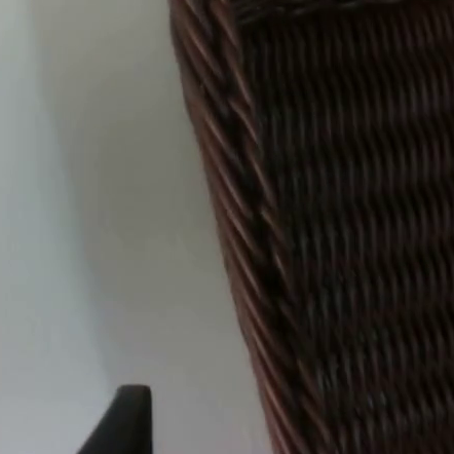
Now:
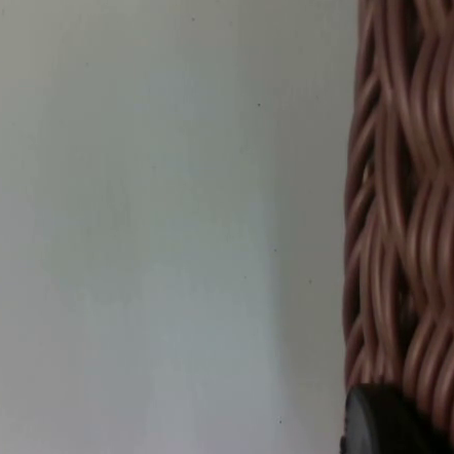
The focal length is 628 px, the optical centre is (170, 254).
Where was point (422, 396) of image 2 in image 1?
moved
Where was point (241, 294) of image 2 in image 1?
out of view
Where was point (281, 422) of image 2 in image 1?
out of view
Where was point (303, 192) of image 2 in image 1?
out of view
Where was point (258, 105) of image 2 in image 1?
out of view
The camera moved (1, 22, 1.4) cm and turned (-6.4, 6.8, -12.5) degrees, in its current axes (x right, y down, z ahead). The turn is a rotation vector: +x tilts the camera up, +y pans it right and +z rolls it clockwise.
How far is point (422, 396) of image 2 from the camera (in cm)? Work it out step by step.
In image 1: it moved, so can't triangulate
Depth by eye: about 12.2 cm
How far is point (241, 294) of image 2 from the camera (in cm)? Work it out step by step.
In image 1: out of view, so can't triangulate
Depth by eye: about 25.9 cm
